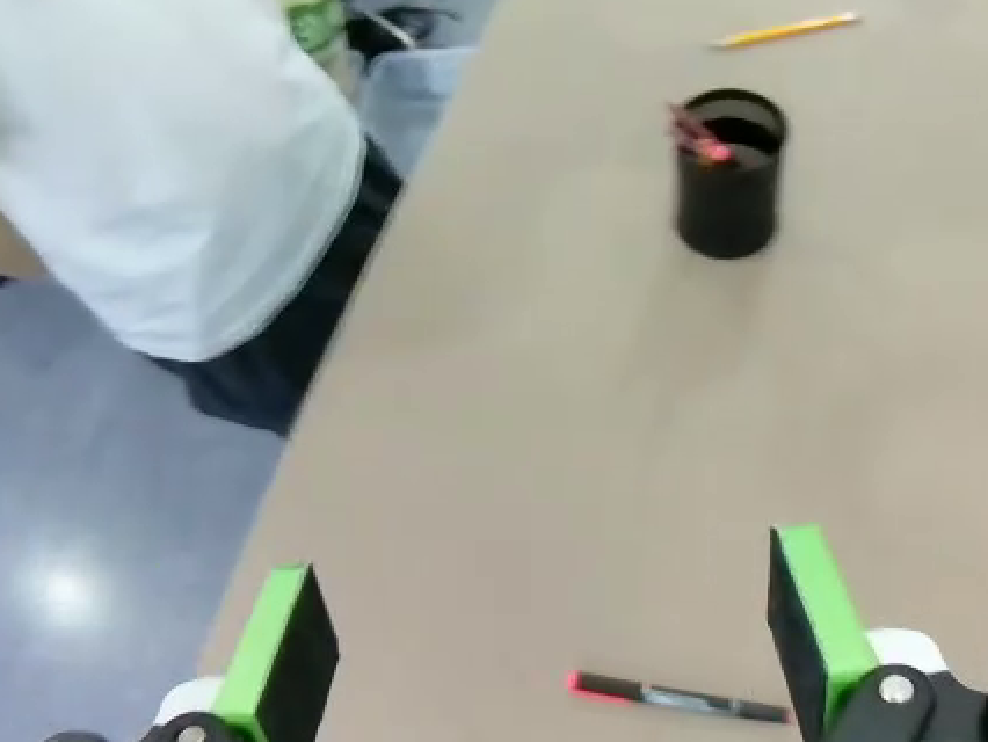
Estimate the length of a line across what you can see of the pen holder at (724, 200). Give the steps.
Real span: about 12.5 cm
Opposite edges: (717, 258), (737, 90)
Span in pixels = sqrt((737 - 717)^2 + (258 - 90)^2) = 169 px
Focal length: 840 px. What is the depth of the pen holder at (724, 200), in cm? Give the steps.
Depth = focal length * real span / span in pixels = 840 * 12.5 / 169 = 62.1 cm
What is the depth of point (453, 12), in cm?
241.6
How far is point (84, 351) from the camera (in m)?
1.926
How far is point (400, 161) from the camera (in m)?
2.103
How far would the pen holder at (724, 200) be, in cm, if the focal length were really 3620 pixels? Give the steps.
Depth = focal length * real span / span in pixels = 3620 * 12.5 / 169 = 267.8 cm
